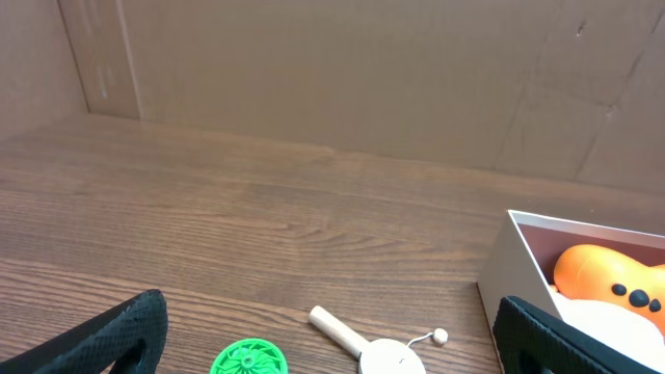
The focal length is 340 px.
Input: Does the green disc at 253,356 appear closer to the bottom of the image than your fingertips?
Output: yes
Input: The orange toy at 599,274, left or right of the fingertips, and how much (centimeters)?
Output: right 22.7
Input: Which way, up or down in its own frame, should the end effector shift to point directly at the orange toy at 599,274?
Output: down
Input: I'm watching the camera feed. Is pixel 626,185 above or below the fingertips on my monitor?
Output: above
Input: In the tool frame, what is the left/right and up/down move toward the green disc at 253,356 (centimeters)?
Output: left 5.5; down 13.5
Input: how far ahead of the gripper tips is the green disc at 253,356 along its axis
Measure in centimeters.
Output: 8.7
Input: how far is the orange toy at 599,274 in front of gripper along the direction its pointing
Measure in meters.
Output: 0.153
